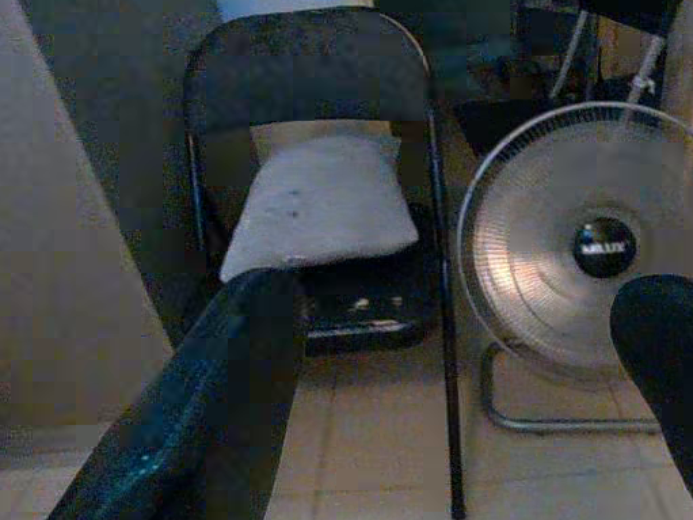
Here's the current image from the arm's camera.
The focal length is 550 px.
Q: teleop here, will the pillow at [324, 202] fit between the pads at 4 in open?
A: no
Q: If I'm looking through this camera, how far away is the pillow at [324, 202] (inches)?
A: 32.1 in.
